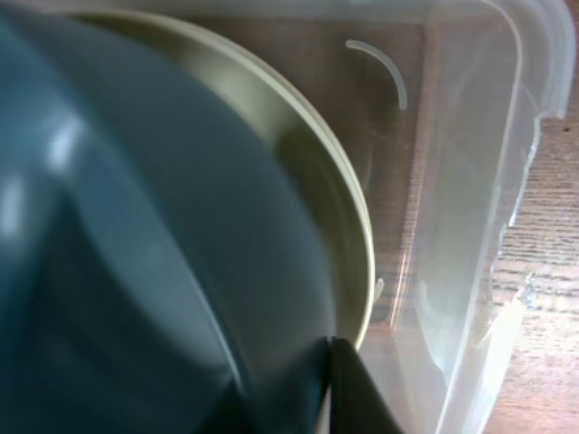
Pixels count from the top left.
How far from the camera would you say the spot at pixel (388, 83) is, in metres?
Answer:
Roughly 0.188 metres.
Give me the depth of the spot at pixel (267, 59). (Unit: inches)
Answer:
About 7.5 inches from the camera.
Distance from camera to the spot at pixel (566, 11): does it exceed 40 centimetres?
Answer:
No.
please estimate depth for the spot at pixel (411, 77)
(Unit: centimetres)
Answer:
Close to 18.6 centimetres.
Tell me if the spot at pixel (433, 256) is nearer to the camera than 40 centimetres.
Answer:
Yes.
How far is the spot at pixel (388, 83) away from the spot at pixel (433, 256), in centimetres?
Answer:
9.2 centimetres
